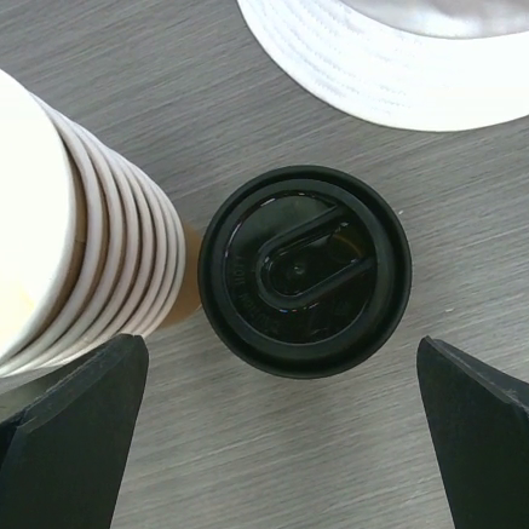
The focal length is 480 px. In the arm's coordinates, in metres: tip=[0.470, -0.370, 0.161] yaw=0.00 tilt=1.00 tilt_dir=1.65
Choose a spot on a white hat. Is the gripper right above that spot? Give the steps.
White hat: at (426, 65)
Going straight down, the gripper lands at: (293, 350)
Error right in the image ≈ 0.068 m
Error up in the image ≈ 0.158 m
Image right, in the arm's axes = (cos(yaw), sin(yaw)) = (cos(0.00), sin(0.00)) = (1.000, 0.000)
Image up, in the arm's axes = (-sin(yaw), cos(yaw)) = (0.000, 1.000)
Move = error right × image right + error up × image up = 0.068 × (1.000, 0.000) + 0.158 × (0.000, 1.000) = (0.068, 0.158) m
Target = tip + move = (0.470, -0.370) + (0.068, 0.158) = (0.538, -0.212) m
Distance to move = √(0.068² + 0.158²) = 0.172 m
Lined up (within 0.02 m)? 0.172 ≥ 0.02, so no
